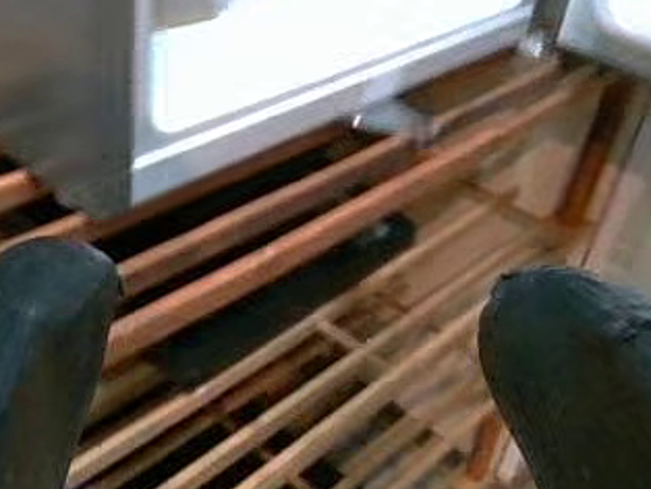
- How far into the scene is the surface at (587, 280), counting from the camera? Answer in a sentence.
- That's 0.095 meters.
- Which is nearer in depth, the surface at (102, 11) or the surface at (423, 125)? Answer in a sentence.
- I'd say the surface at (102, 11).
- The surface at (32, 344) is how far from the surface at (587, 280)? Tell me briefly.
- Around 0.059 meters, point to point.
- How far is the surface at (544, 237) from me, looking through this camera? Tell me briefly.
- Looks like 0.777 meters.
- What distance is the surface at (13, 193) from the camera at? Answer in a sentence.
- I'd say 0.404 meters.
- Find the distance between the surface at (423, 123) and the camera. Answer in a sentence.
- It's 0.536 meters away.
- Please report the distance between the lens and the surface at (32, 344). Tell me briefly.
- Looks like 0.073 meters.
